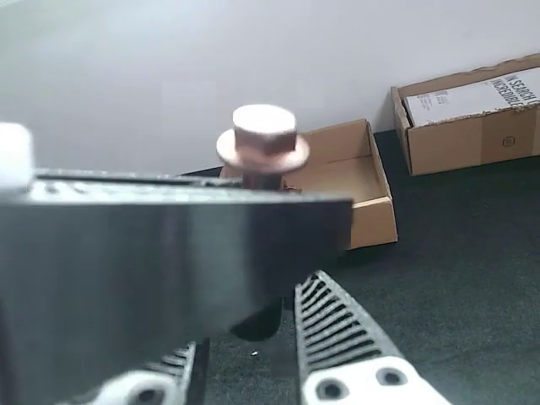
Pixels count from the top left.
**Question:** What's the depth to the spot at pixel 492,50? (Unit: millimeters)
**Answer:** Maybe 399 millimeters.

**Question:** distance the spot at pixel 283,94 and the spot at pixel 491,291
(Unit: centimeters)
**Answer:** Roughly 29.8 centimeters in a straight line.

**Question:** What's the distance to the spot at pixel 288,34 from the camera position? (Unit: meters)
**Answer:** The depth is 0.410 meters.

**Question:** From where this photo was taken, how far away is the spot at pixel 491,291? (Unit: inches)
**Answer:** Looks like 9.7 inches.

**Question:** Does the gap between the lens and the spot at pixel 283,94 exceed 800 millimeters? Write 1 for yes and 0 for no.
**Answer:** 0

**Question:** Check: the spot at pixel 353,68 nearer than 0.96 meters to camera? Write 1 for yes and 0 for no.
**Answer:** 1

